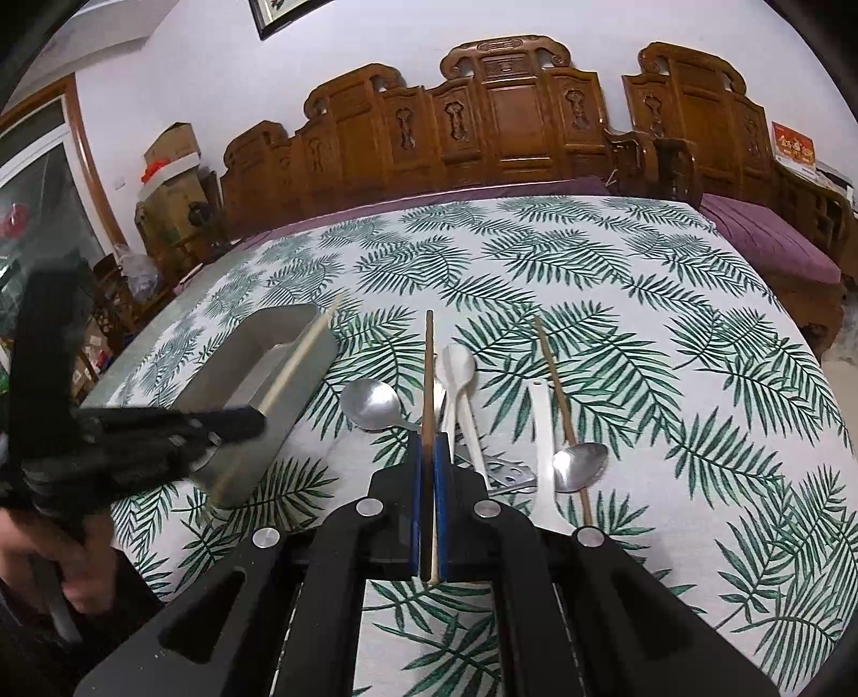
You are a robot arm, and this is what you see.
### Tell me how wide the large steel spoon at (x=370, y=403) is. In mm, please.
48 millimeters.

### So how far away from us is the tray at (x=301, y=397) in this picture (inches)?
11 inches.

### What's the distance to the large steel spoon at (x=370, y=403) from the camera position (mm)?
252 millimeters.

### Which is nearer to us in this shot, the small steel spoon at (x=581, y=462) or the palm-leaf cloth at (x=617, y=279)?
The small steel spoon.

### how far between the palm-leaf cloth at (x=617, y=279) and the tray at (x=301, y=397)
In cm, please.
36 centimeters.

